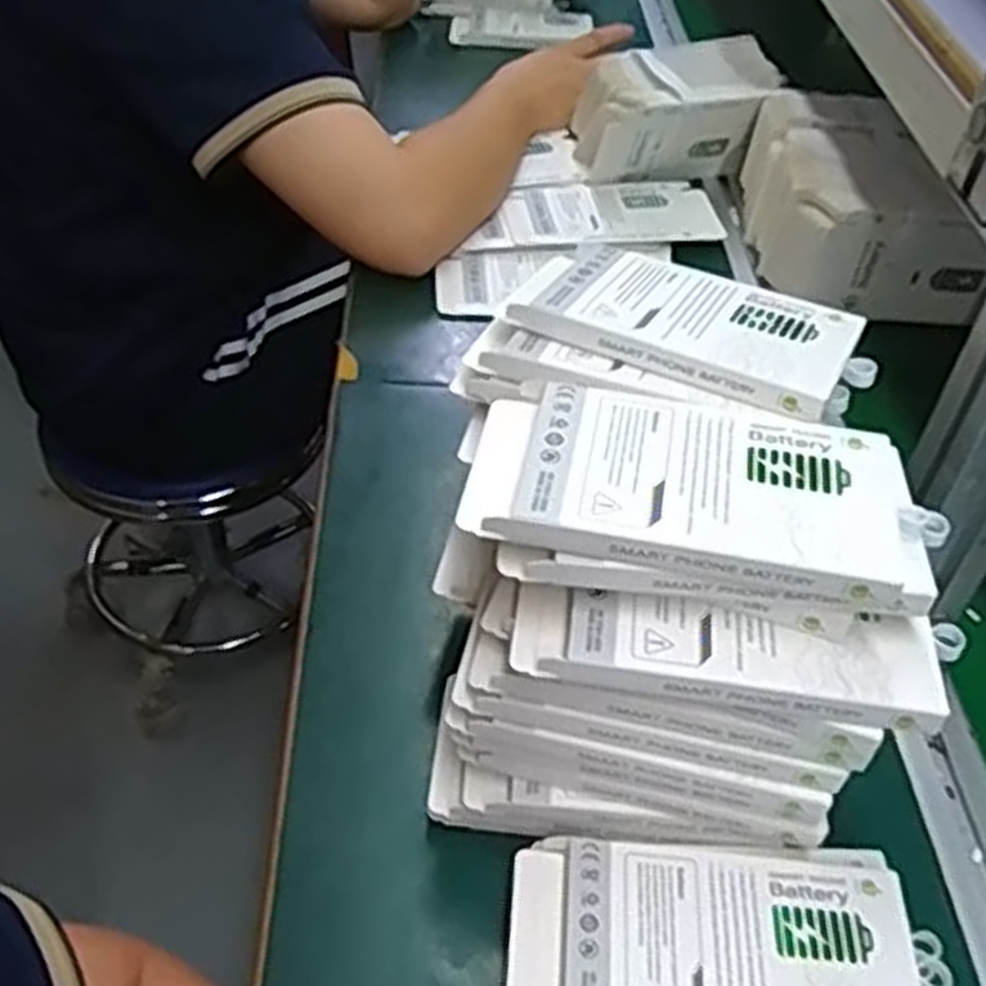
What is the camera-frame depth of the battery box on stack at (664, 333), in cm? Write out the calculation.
Edges: (514, 294), (836, 386)
Physical size across the line of sight ~ 15.0 cm
Size in pixels = sqrt((836 - 514)**2 + (386 - 294)**2) = 335 px
Focal length ~ 1020 px
Distance from the camera = focal length * physical size / size in pixels = 1020 * 15.0 / 335 = 45.7 cm
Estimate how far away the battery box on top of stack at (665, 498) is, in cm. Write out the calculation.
Edges: (468, 474), (925, 553)
Physical size across the line of sight ~ 17.0 cm
Size in pixels = sqrt((925 - 468)**2 + (553 - 474)**2) = 464 px
Distance from the camera = focal length * physical size / size in pixels = 1020 * 17.0 / 464 = 37.4 cm
